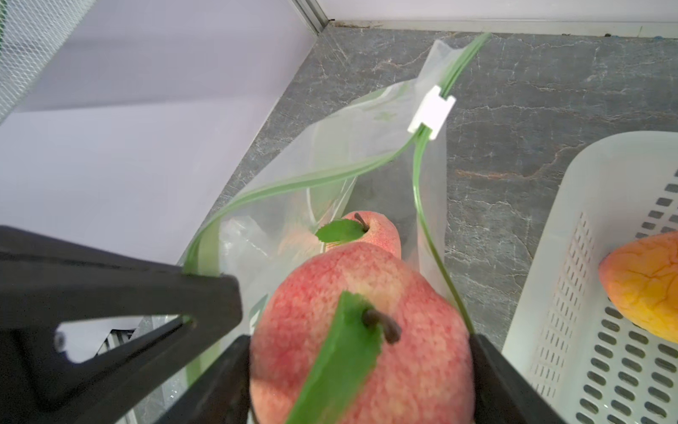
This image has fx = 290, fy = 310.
dist the surface at (421, 6) to the surface at (258, 123) (inches): 15.1
3D dist the surface at (639, 36) to the surface at (438, 3) (inches): 9.8
the surface at (268, 133) ↔ the surface at (335, 344) distance (inches): 21.0
the surface at (421, 6) depth (inches): 17.0
distance camera to the surface at (335, 344) (inches): 2.9
